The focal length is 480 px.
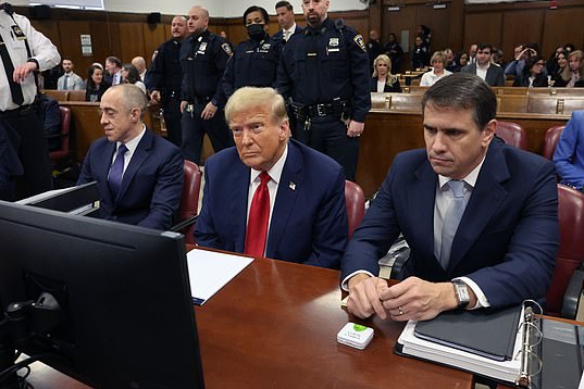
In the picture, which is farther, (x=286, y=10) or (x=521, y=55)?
(x=521, y=55)

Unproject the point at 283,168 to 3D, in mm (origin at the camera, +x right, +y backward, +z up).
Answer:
(-34, -1829, 99)

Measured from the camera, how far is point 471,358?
1.01 meters

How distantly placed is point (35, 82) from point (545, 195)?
130 inches

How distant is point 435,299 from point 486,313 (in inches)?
5.7

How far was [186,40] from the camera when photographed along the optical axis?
496 cm

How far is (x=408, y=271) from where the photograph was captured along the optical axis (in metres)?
1.78

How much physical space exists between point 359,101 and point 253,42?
148 centimetres

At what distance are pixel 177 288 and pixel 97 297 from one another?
168 mm

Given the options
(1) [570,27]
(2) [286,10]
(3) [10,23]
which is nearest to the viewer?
(3) [10,23]

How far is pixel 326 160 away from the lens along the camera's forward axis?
73.7 inches

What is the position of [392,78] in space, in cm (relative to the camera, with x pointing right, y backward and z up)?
(130, -625, 152)

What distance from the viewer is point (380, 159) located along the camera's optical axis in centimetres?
425

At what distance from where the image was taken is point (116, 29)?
10.2 meters

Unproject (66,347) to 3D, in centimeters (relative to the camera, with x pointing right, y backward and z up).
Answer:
(-39, -81, -26)

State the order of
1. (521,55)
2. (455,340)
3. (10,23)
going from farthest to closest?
(521,55) > (10,23) > (455,340)

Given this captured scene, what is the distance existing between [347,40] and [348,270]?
8.54 ft

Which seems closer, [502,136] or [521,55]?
[502,136]

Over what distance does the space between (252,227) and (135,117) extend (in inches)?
39.0

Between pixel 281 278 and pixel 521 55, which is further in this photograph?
pixel 521 55

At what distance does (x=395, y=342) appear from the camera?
1118 mm

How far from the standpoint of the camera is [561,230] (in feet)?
5.52

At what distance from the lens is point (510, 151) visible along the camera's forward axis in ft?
5.10
